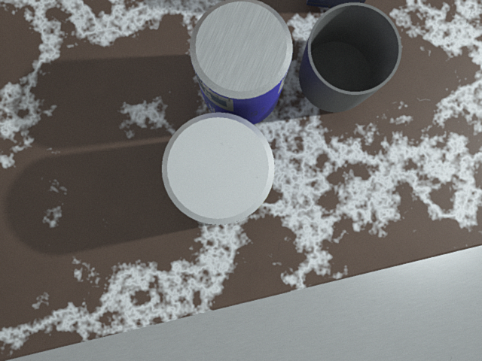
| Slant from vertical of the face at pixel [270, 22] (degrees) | 90° |
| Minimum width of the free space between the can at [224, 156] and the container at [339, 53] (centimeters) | 6.0 centimeters |
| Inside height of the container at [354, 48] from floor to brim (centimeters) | 7.7 centimeters |
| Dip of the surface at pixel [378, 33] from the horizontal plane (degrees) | 89° |
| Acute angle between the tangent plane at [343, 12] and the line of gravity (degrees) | 1° |
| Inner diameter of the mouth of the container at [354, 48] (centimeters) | 6.3 centimeters |
